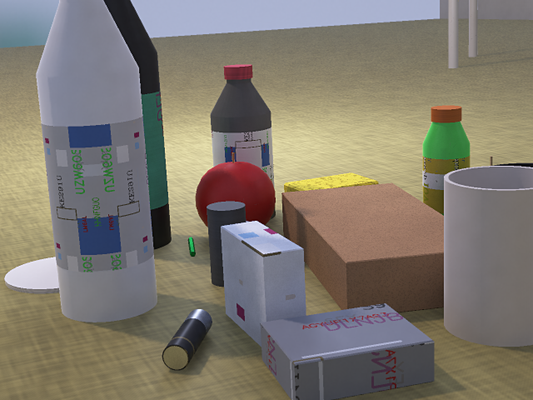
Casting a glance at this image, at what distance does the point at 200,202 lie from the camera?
2.791 feet

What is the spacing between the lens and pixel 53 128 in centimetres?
63.2

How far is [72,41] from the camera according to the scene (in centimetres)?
62.0

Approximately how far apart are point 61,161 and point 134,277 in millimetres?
104

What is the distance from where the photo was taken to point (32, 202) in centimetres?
106.8

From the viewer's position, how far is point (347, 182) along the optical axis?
0.953 metres

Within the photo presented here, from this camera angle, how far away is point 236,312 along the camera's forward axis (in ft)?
2.093

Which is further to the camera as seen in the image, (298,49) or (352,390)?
(298,49)

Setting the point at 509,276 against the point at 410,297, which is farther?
the point at 410,297

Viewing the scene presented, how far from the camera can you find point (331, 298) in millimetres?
685

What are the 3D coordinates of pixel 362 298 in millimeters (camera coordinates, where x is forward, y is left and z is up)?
(641, -71, -73)

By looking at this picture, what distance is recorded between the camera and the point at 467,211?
571 mm

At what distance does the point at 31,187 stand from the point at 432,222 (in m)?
0.620

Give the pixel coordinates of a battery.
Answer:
[186,340]

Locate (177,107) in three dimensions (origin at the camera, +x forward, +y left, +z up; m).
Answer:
(1.899, 0.194, 0.201)

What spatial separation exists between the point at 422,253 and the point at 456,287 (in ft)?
0.187

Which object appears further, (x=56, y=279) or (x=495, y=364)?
(x=56, y=279)

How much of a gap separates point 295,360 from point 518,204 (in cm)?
17.7
